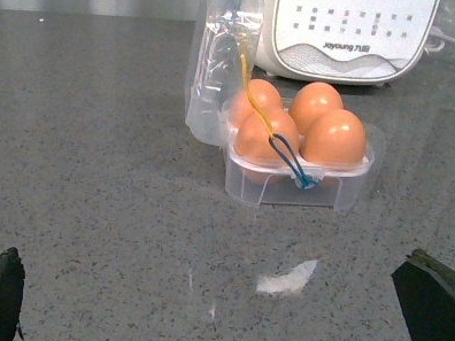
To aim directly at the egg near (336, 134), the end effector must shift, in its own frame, down.
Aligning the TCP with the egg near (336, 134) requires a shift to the right.
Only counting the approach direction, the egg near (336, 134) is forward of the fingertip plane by 7.7 inches.
